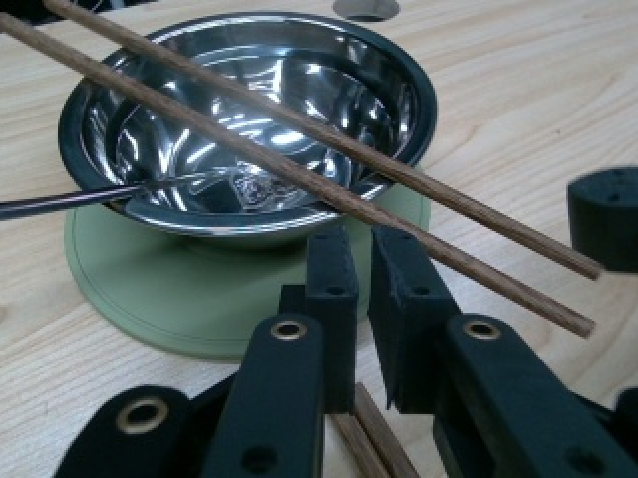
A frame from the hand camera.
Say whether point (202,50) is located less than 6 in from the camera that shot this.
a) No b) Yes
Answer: a) No
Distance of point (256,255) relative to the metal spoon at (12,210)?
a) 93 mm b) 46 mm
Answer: a) 93 mm
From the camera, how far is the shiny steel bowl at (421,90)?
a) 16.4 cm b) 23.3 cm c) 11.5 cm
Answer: a) 16.4 cm
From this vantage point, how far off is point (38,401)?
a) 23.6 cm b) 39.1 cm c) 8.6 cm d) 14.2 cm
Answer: d) 14.2 cm
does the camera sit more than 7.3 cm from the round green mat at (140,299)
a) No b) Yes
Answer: b) Yes
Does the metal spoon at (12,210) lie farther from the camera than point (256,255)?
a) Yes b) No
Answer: b) No
